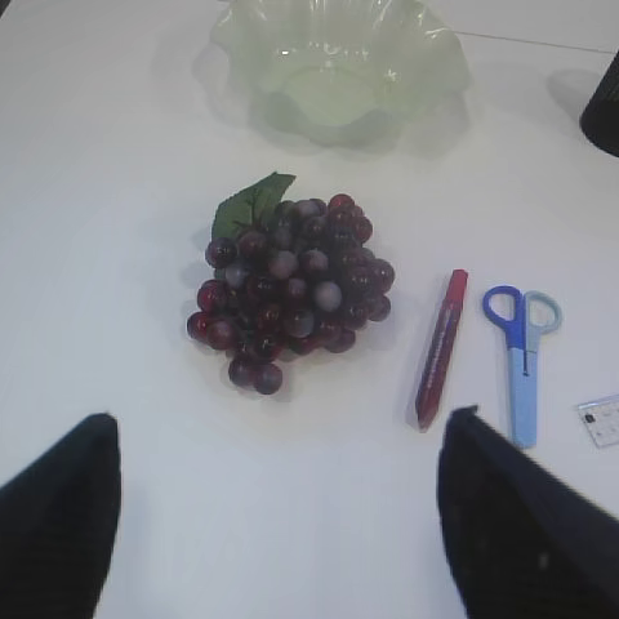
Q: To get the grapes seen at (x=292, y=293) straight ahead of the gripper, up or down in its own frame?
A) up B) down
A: B
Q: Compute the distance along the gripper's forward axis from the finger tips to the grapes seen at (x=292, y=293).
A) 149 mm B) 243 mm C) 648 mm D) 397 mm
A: B
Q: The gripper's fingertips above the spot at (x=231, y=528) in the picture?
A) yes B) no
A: A
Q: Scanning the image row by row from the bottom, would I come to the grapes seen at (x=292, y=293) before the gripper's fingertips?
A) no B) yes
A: A
